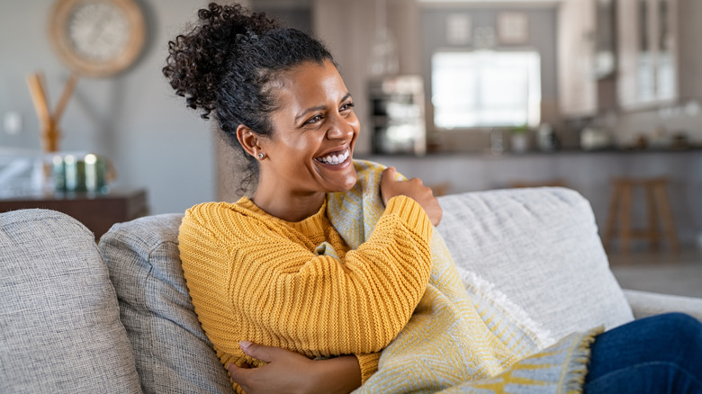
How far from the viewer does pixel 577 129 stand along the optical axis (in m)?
9.45

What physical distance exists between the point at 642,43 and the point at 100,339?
6563 mm

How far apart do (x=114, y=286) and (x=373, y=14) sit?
7.38m

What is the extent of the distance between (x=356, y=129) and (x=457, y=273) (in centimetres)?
35

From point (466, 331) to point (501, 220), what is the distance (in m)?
0.62

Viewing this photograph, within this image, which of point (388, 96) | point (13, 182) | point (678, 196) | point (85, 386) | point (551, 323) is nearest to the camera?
point (85, 386)

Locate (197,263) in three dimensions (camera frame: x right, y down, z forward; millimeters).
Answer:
(-278, 120, 1209)

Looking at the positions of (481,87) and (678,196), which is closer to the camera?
(678,196)

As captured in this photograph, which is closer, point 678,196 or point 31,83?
point 31,83

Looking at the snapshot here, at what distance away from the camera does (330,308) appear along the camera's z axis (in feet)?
3.54

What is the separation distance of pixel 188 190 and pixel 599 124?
18.8ft

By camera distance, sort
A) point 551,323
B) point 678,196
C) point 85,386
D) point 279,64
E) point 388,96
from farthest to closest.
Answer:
point 388,96, point 678,196, point 551,323, point 279,64, point 85,386

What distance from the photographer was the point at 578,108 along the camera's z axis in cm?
851

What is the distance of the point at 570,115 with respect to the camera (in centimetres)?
898

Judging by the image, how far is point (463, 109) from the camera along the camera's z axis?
9734 mm

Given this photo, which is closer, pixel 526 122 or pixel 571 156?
pixel 571 156

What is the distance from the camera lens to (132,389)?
110cm

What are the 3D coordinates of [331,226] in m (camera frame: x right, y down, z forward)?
(-0.04, 0.06, 1.39)

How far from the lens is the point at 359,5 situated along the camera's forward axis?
26.8ft

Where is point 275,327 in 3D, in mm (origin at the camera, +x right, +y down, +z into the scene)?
(-124, 216, 1102)

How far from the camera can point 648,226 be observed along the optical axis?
625 cm

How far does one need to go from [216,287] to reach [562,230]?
0.95 m

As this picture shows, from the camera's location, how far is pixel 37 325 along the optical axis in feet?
3.32
